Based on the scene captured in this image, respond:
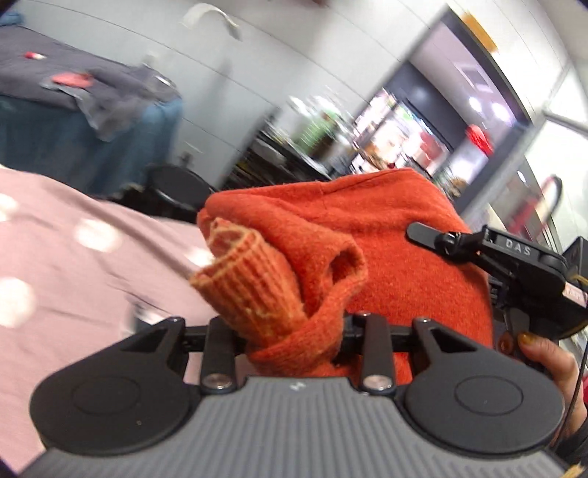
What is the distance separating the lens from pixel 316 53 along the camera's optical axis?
106.9 centimetres

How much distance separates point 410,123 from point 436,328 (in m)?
4.467

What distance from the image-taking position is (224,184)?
963mm

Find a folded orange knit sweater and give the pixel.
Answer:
(386, 257)

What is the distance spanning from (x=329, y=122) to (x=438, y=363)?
37.97 inches

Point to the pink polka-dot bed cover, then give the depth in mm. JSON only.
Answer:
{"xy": [74, 257], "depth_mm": 264}

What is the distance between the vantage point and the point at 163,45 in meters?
0.971

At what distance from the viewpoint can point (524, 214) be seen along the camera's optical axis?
156.6 cm

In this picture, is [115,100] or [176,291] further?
[115,100]

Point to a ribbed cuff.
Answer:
(250, 290)

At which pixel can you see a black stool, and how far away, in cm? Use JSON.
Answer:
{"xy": [176, 187], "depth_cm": 99.4}

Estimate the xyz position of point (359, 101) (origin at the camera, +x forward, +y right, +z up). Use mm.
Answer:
(1202, 301, 666)

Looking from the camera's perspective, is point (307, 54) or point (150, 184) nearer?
point (150, 184)

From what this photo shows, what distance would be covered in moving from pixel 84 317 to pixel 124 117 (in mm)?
650

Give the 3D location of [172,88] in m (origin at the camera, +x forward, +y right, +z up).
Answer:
(0.917, -0.517, 0.611)

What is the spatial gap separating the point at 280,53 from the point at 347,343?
131.9 centimetres

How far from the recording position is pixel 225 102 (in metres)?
1.168

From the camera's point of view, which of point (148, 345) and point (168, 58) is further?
point (168, 58)

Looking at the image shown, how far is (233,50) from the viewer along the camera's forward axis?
1.036m

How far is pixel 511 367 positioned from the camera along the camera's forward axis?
53 mm

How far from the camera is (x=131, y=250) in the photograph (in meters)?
0.329
